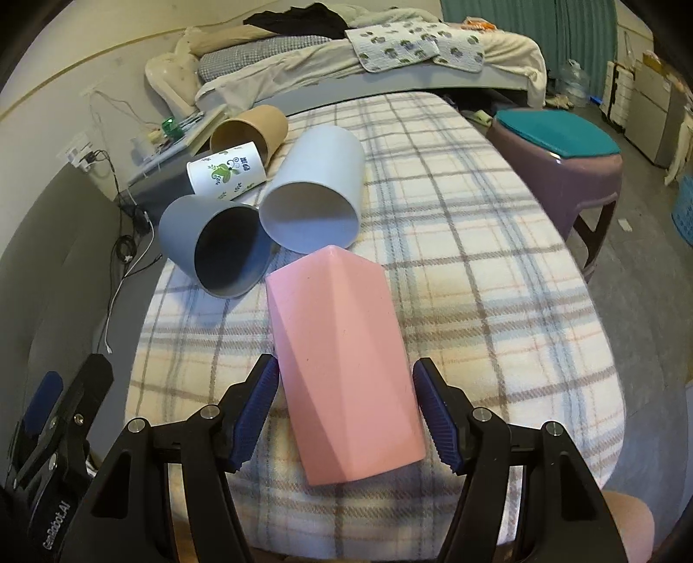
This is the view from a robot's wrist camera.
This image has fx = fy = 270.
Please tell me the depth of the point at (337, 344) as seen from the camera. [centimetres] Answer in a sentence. The distance between the lens and the point at (337, 344) is 10.2 centimetres.
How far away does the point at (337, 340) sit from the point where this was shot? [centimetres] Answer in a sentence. In this image, the depth of the point at (337, 340) is roughly 10.2 centimetres.
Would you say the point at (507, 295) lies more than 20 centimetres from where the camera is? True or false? False.
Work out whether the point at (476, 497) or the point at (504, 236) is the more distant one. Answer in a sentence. For the point at (476, 497) versus the point at (504, 236), the deeper object is the point at (504, 236).
